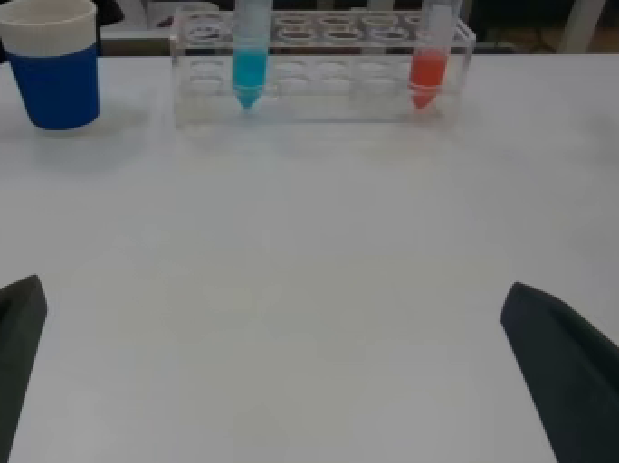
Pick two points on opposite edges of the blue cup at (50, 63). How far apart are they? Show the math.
Physical size ≈ 6.4 cm
Edges: (12, 65), (96, 61)
Apparent size = sqrt((96 - 12)^2 + (65 - 61)^2) = 84 px
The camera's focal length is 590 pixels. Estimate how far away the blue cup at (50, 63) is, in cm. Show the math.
Distance = focal length * physical size / apparent size = 590 * 6.4 / 84 = 45.0 cm
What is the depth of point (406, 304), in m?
0.338
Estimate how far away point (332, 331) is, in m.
0.322
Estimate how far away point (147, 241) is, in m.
0.382
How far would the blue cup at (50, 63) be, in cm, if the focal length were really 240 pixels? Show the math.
Distance = focal length * physical size / apparent size = 240 * 6.4 / 84 = 18.3 cm
